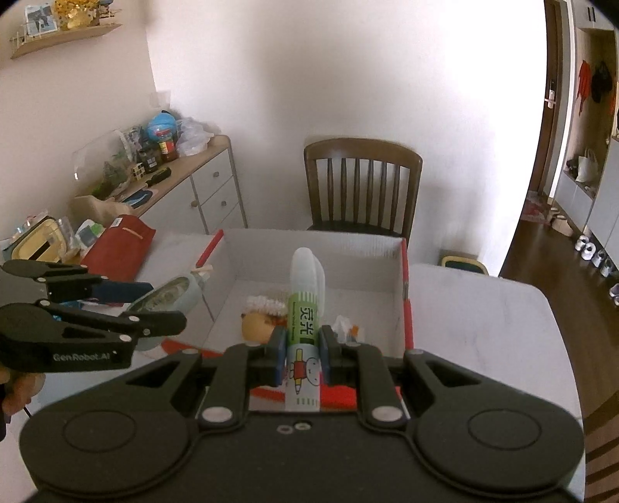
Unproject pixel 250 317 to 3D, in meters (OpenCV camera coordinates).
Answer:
(-0.071, 0.071, 0.374)

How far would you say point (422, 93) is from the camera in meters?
0.818

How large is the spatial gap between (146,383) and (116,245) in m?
0.588

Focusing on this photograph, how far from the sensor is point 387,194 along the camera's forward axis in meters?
1.075

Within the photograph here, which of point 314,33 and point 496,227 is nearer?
point 314,33

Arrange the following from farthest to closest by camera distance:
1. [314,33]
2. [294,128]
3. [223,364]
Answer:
[294,128], [314,33], [223,364]

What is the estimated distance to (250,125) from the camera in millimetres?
1068

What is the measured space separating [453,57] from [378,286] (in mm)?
866

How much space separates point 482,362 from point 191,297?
0.368 metres

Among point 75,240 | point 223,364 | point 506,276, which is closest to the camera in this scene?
point 223,364

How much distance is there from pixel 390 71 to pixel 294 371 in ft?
3.362

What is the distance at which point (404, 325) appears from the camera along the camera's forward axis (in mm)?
273

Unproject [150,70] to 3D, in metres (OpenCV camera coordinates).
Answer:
(-0.689, -0.869, 0.938)

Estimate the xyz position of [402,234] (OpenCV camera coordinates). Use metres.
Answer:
(0.397, -0.118, 1.113)

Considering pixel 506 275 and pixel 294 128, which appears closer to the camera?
pixel 294 128

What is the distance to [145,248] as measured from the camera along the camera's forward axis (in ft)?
1.884

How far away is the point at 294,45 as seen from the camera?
0.813m

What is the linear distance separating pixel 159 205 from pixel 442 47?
3.482ft

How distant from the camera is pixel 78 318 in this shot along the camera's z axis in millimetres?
125

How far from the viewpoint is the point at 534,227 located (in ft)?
5.949

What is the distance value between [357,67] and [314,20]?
236mm

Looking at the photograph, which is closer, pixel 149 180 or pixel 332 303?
pixel 332 303

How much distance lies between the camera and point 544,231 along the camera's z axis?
5.734 ft
